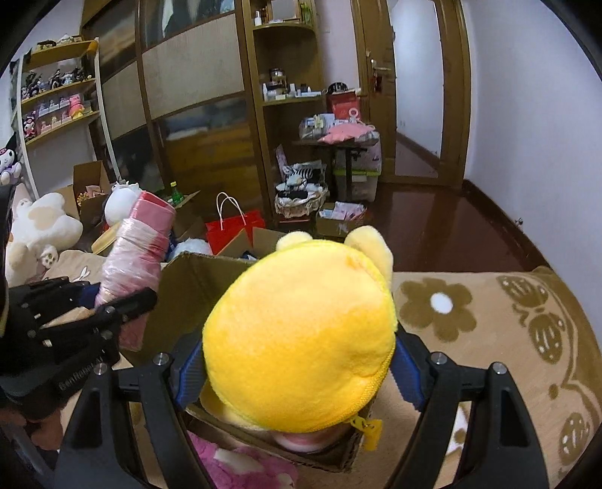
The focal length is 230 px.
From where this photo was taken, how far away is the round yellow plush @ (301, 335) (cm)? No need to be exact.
8 cm
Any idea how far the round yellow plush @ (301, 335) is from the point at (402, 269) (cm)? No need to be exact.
104 cm
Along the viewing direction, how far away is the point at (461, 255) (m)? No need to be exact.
1.04 m
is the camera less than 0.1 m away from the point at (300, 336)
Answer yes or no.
yes
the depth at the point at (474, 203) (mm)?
1467 mm
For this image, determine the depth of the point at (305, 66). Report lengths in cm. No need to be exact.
102 cm
